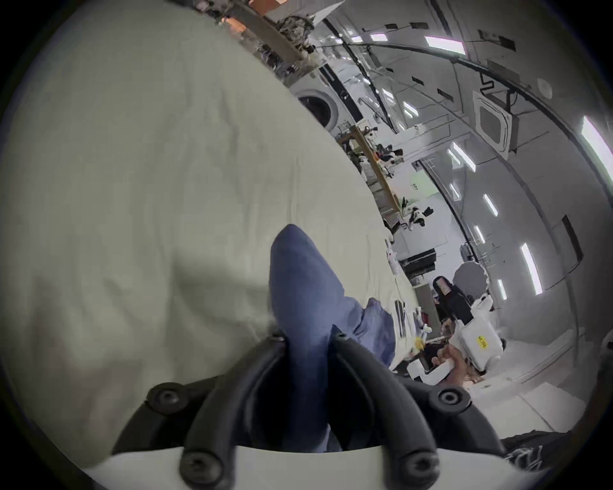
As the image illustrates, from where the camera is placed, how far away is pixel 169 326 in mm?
94

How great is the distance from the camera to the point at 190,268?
4.86 inches

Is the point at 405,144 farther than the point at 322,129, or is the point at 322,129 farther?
the point at 405,144

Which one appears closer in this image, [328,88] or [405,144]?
[328,88]

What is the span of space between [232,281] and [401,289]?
0.99 meters

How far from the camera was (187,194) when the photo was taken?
137 mm

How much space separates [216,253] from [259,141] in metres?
0.22

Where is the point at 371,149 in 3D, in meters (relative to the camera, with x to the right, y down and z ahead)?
(0.697, -1.034, 1.710)

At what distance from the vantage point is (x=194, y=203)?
0.467ft

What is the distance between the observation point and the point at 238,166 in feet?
0.68

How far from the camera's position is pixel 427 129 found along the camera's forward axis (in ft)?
15.92

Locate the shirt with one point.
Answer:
[298,281]

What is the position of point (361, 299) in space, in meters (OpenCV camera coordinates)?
(0.129, 0.126, 0.401)

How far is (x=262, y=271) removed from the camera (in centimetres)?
18.9

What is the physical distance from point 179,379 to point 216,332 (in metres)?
0.05

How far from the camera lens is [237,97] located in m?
0.25

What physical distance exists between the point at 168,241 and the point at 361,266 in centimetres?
44.8

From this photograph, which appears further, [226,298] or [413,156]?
[413,156]
